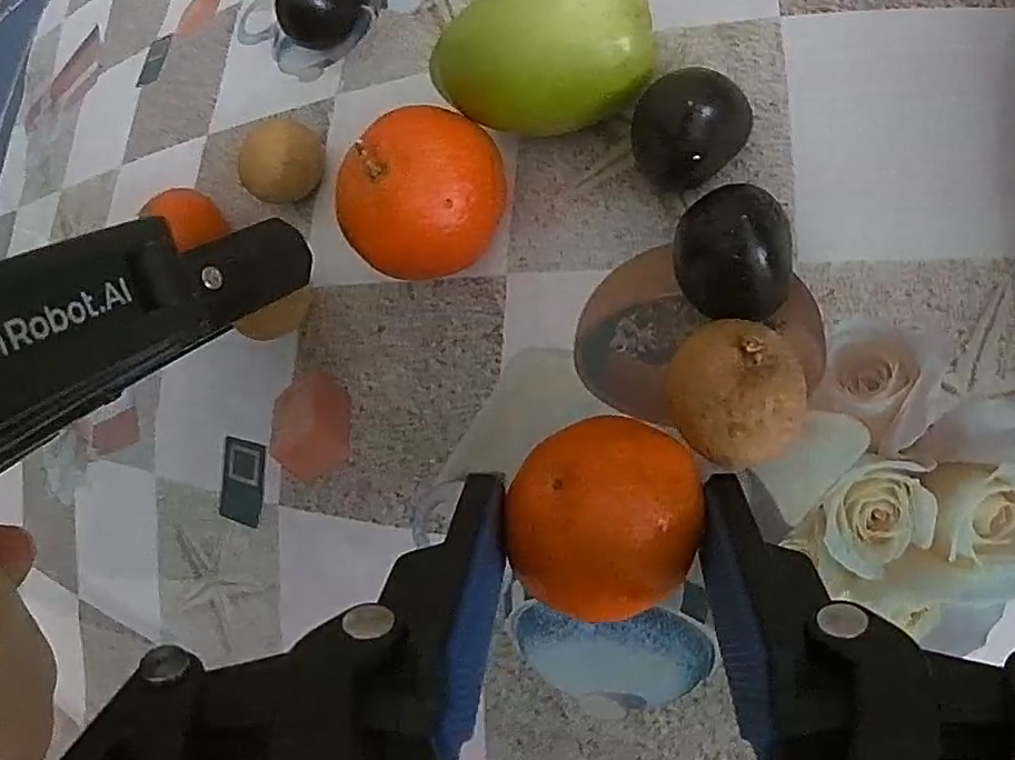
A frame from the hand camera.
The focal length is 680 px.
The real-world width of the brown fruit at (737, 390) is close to 2.5 cm.
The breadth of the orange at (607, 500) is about 3.3 cm.
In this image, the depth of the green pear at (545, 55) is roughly 13.0 cm.
